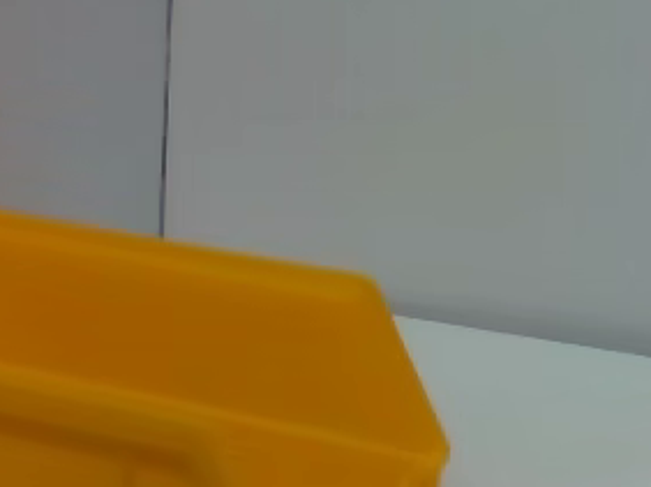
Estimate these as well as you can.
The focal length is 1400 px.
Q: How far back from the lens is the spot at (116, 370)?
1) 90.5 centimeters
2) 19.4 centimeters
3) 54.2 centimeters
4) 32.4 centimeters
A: 3)
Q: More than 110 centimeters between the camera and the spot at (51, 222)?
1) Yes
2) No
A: 2)
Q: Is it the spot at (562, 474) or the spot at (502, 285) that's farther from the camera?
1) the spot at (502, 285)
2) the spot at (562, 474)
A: 1)
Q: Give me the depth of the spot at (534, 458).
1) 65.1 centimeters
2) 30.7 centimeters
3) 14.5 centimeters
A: 1)
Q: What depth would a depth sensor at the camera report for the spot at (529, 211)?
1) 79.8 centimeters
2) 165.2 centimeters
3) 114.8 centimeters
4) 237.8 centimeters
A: 1)
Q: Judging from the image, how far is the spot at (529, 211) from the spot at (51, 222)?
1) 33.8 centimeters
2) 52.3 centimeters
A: 1)
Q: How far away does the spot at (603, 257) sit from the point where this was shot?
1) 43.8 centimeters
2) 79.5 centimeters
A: 2)
